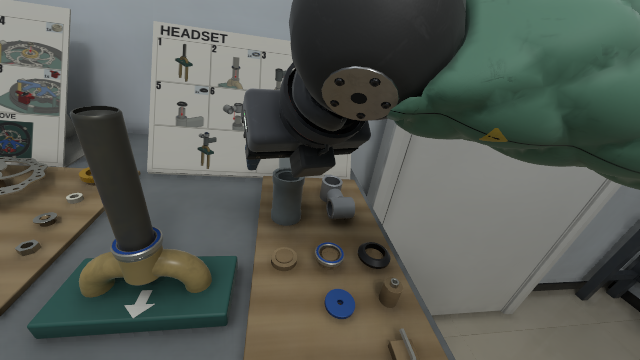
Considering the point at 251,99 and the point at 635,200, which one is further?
the point at 635,200

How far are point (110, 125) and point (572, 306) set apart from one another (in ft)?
6.624

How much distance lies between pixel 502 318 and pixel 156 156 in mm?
1582

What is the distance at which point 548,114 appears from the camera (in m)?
0.106

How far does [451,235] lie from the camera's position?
0.893m

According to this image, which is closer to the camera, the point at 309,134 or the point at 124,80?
the point at 309,134

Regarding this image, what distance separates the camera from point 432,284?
1.031 m

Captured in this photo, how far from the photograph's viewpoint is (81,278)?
23.8 cm

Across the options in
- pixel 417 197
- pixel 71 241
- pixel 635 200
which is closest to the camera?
pixel 71 241

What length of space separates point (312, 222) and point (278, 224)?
5.7cm

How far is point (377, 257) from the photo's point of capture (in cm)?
35.1

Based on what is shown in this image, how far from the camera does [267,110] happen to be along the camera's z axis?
0.641 feet

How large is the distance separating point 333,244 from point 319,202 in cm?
12.5

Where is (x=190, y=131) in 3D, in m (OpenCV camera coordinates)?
(-0.264, -0.099, 0.503)

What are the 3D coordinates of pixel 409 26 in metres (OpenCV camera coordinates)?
(0.034, -0.059, 0.094)

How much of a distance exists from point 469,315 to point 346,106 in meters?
1.455

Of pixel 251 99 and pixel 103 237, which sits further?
pixel 103 237

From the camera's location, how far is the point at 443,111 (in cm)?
11.8

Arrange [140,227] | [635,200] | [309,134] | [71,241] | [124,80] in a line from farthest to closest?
[635,200], [124,80], [71,241], [140,227], [309,134]

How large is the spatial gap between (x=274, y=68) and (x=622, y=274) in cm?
199.1

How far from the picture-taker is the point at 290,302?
11.17 inches

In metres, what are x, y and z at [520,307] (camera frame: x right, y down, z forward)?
(1.034, 0.658, 1.271)

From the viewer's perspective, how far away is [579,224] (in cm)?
94.7
